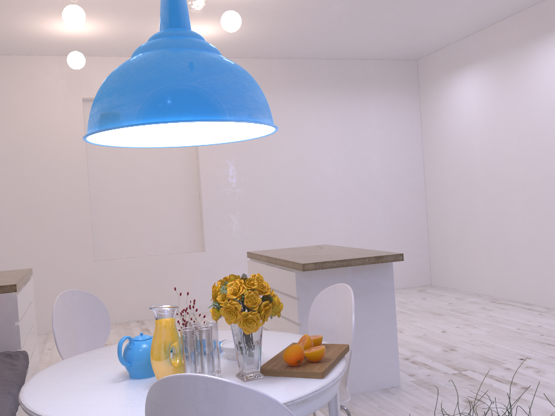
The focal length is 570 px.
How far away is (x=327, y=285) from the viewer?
3.44 meters

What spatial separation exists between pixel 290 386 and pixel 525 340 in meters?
3.36

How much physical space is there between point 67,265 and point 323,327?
14.2 feet

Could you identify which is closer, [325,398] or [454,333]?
[325,398]

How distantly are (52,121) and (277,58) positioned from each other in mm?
2678

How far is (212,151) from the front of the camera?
21.6 feet

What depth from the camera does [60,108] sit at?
6062 mm

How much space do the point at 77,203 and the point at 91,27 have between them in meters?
1.88

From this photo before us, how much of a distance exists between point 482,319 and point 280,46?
3536 mm

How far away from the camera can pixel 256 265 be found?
4.14 metres

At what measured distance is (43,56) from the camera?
6.02m

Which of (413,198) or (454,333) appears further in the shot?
(413,198)

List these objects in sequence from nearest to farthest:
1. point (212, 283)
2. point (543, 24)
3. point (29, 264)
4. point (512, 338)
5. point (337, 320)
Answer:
point (337, 320) → point (512, 338) → point (543, 24) → point (29, 264) → point (212, 283)

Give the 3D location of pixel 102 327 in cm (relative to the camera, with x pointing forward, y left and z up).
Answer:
(289, 89, -61)

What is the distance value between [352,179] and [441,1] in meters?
2.49

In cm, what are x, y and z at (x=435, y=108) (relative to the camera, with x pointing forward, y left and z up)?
(718, -196, 124)

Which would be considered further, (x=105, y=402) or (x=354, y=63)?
(x=354, y=63)

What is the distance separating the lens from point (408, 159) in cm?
742

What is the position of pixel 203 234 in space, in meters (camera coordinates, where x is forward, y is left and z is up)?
(6.61, 0.86, -0.30)

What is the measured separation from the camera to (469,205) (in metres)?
6.68

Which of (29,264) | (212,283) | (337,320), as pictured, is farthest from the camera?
(212,283)

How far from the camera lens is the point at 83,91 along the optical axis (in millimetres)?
6139

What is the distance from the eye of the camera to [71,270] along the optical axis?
6.07 meters
